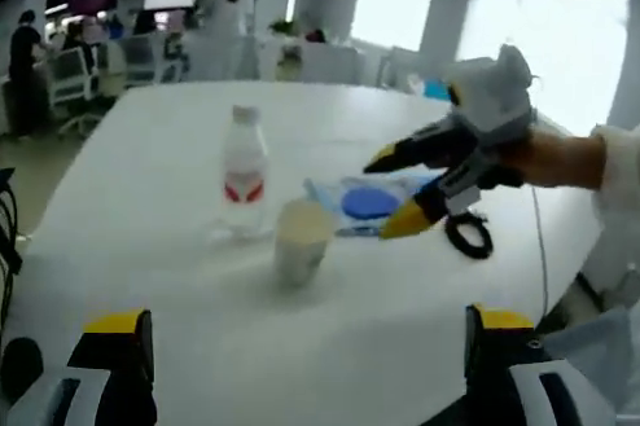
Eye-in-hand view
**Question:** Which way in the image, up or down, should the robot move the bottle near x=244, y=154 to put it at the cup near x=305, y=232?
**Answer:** down

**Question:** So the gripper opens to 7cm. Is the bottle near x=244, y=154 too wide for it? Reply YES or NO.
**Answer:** NO

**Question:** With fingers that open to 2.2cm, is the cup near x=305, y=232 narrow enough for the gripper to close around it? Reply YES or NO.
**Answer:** NO

